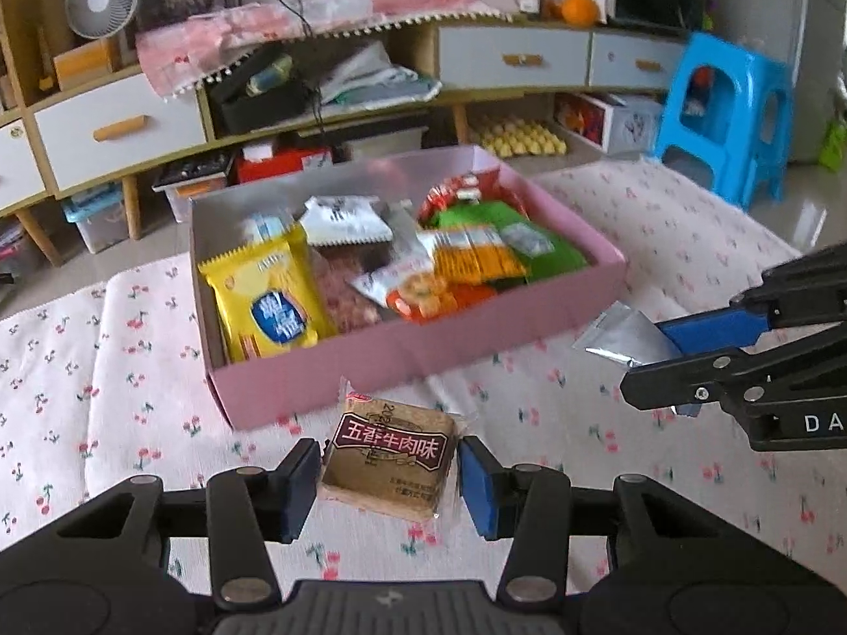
Of right or left, which half of the picture lacks the part of the cherry-print cloth at pixel (34, 414)? Answer: Right.
After the wrist spins the camera half a turn around its viewing axis, where would the brown snack packet at pixel (391, 456) be relative to the silver packet at pixel (625, 340): left or right? Answer: Right.
Which half of the picture (right or left) would you mask so that the part of the yellow bag at pixel (265, 300) stays visible? Answer: Right.
